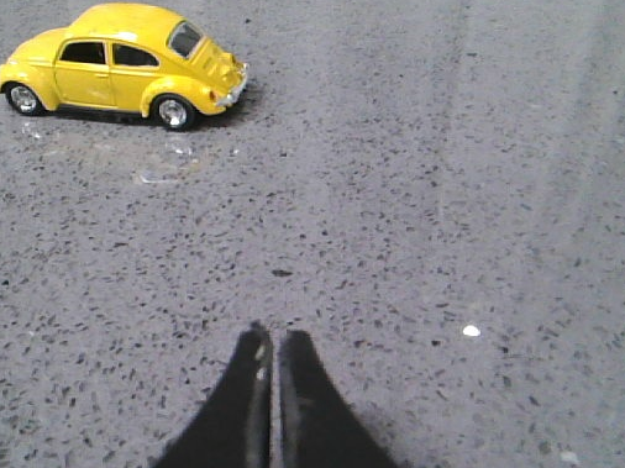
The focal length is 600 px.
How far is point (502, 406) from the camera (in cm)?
15.1
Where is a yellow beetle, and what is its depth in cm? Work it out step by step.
Pixel: (131, 58)
Edge pixels: (14, 52), (245, 75)
Apparent size = √((245 − 14)² + (75 − 52)²) = 232 px
Physical size ≈ 10.2 cm
Distance = focal length × physical size / apparent size = 600 × 10.2 / 232 = 26.4 cm
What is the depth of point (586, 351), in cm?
16.3
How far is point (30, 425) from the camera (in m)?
0.152
